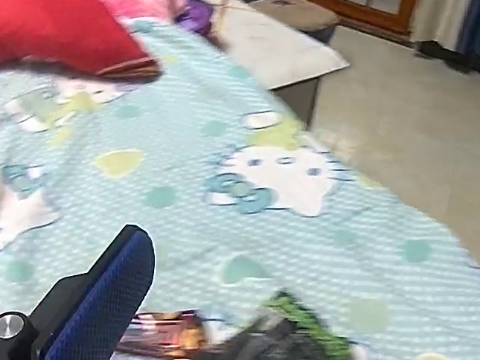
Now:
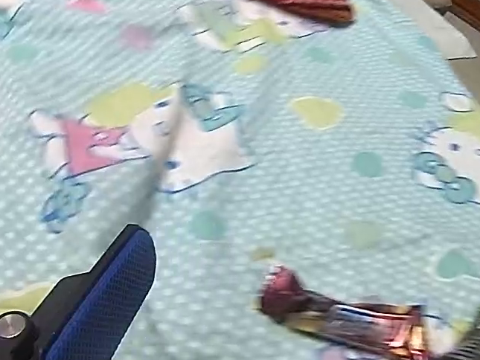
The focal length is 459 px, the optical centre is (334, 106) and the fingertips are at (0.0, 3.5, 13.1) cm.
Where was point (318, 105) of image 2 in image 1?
[120, 156]
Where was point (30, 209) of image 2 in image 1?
out of view
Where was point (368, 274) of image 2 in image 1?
[152, 290]
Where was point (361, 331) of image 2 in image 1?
[133, 337]
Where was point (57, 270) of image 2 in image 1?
out of view
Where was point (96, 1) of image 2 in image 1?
out of view
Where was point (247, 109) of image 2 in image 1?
[54, 174]
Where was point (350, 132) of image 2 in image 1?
[147, 172]
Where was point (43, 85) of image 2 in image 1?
out of view
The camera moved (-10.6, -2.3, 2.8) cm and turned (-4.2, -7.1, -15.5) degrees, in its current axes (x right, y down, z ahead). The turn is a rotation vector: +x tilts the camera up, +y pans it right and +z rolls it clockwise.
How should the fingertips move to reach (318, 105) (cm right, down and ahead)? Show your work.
In image 1: (120, 156)
Lens distortion: too large to triangulate
Depth by eye ≈ 29.1 cm
Right of the camera = (x − centre x) × depth / focal length = (318 − 334) × 29.1 / 459 = -1.0 cm
Down from the camera = (y − centre y) × depth / focal length = (105 − 106) × 29.1 / 459 = -0.1 cm
Offset = (right, down, depth) − fingertips = (-1.0, -0.1, 29.1) − (0.0, 3.5, 13.1) = (-1.0, -3.6, 16.0) cm
Between the fingers? no
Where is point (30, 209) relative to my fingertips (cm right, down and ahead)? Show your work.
In image 1: out of view, so can't triangulate
Depth by eye ≈ 15.9 cm
Right of the camera ≈ -12.8 cm
Down from the camera ≈ 4.3 cm
Offset = (right, down, depth) − fingertips = (-12.8, 4.3, 15.9) − (0.0, 3.5, 13.1) = (-12.8, 0.8, 2.8) cm
Between the fingers? no
